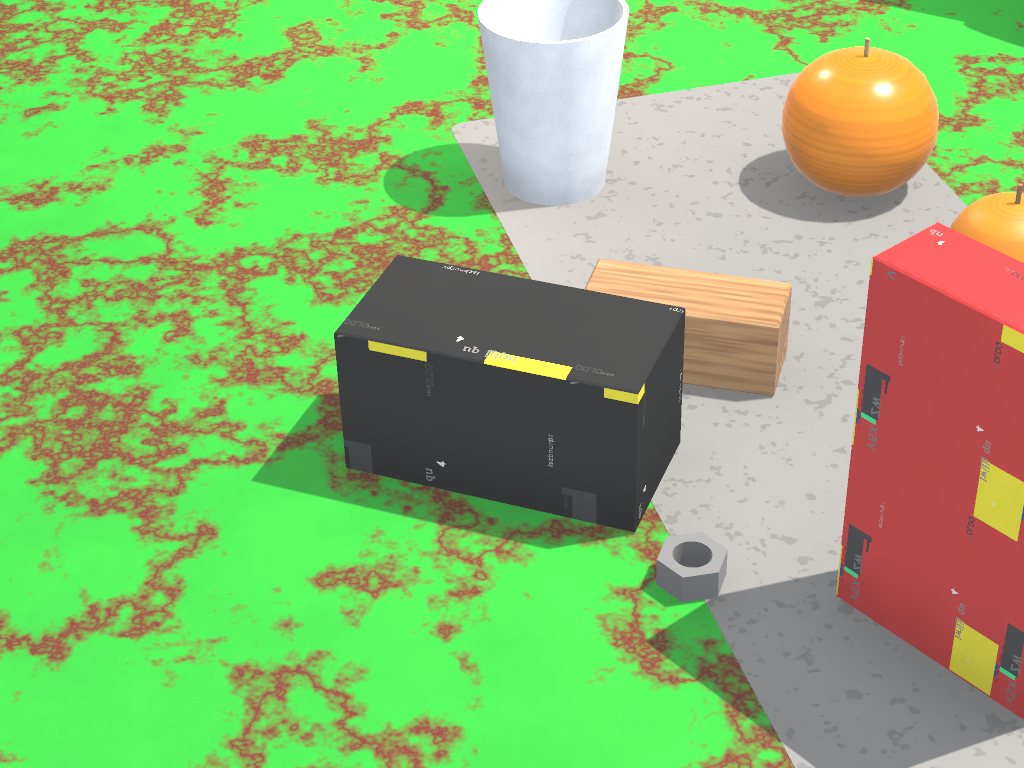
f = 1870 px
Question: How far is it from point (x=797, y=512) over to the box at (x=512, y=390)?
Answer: 135 millimeters

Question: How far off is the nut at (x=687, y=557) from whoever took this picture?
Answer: 767 millimeters

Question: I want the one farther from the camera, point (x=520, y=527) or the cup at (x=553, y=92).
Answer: the cup at (x=553, y=92)

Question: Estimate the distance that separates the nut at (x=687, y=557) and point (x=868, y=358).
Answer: 130 millimeters

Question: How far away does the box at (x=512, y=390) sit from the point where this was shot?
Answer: 768 millimeters

